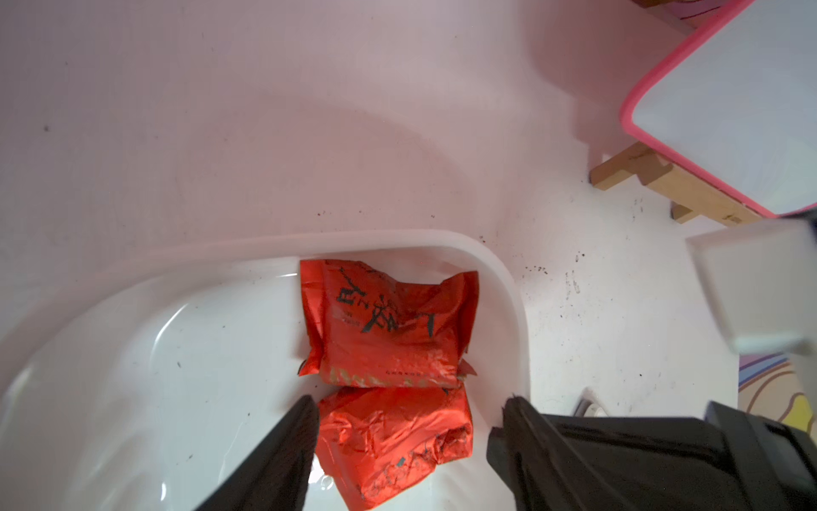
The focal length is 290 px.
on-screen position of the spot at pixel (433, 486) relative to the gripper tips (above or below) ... below
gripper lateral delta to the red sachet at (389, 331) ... 0.9 cm left
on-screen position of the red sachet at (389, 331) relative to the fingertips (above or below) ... above
